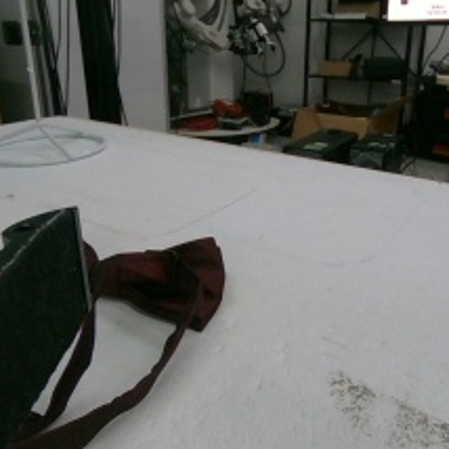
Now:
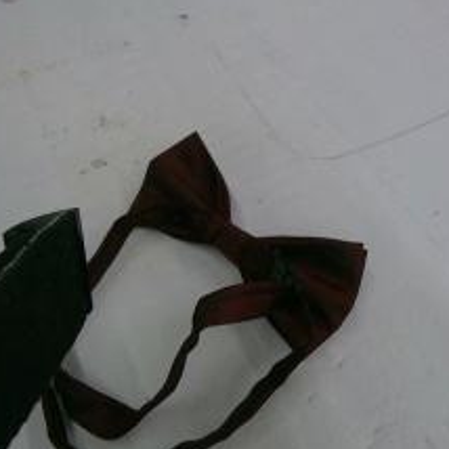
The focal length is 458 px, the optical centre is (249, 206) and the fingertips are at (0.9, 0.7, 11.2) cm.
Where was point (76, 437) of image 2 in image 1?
out of view
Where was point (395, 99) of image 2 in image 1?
[202, 199]
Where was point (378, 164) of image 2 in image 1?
[207, 226]
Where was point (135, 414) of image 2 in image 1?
[46, 412]
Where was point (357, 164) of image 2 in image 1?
[192, 230]
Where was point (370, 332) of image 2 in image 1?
[247, 301]
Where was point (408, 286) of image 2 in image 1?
[262, 273]
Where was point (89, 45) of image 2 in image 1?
out of view
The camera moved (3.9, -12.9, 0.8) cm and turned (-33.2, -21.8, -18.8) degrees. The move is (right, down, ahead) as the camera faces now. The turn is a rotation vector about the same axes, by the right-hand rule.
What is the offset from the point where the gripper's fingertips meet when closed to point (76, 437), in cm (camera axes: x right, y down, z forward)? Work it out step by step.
Same point in image 1: out of view, so can't triangulate
Estimated depth ≈ 17.9 cm
Right of the camera = (x - centre x) × depth / focal length = (76 - 249) × 17.9 / 458 = -6.8 cm
Down from the camera = (y - centre y) × depth / focal length = (437 - 206) × 17.9 / 458 = 9.0 cm
From the fingertips = (right, down, depth) - fingertips = (-6.8, 9.0, 17.9) - (0.9, 0.7, 11.2) = (-7.7, 8.3, 6.7) cm
Between the fingers? no
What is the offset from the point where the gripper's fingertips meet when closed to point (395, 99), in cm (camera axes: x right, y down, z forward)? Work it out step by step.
Same point in image 1: (202, 199)
Lens distortion: small
Corrected for the turn = (202, 199) rotated by (33.2, 21.8, 18.8) degrees = (451, -95)
Shift in y = -95 - 99 = -194 px
Pixels from centre = -95 - 206 = -301 px
Depth = (focal length × move down - pixels from centre × move ahead) / shift = (458 × (-12.9) - (-301) × 0.8) / (-194) = (-5908.2 - (-240.8)) / (-194) = -5667.4 / (-194) = 29.2 cm
Right of the camera = (x - centre x) × depth / focal length = (395 - 249) × 29.2 / 458 = 9.3 cm
Down from the camera = (y - centre y) × depth / focal length = (99 - 206) × 29.2 / 458 = -6.8 cm
From the fingertips = (right, down, depth) - fingertips = (9.3, -6.8, 29.2) - (0.9, 0.7, 11.2) = (8.4, -7.5, 18.0) cm
Between the fingers? no
